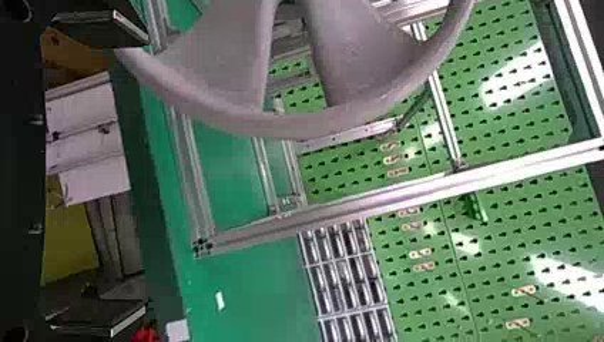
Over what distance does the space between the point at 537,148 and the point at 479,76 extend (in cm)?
32.7

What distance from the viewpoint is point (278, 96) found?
119.3 cm

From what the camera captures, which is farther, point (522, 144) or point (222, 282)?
point (522, 144)

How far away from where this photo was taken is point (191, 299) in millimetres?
303

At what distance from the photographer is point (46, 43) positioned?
86.7 centimetres

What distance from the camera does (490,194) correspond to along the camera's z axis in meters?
1.078

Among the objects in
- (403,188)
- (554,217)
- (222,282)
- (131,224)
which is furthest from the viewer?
(131,224)

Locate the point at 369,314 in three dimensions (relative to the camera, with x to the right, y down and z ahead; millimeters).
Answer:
(205, 434, 947)

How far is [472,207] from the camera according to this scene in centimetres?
106.4

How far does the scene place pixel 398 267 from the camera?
1.098 meters

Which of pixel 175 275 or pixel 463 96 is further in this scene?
pixel 463 96

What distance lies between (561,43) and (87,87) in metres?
1.065

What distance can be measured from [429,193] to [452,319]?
98.6cm

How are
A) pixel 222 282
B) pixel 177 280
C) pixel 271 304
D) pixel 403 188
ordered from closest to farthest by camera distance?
pixel 177 280
pixel 403 188
pixel 222 282
pixel 271 304

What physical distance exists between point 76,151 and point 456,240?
49.48 inches

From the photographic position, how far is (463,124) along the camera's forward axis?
110.6 centimetres

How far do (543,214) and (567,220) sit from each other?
0.080 m

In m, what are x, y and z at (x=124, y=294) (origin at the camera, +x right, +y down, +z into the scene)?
(-0.510, 0.344, 0.869)

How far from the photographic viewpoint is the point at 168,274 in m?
0.290

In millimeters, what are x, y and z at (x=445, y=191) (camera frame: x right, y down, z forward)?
(141, 18, 305)

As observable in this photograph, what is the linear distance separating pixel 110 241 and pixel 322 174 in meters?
0.828

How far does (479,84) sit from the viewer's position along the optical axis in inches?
43.66
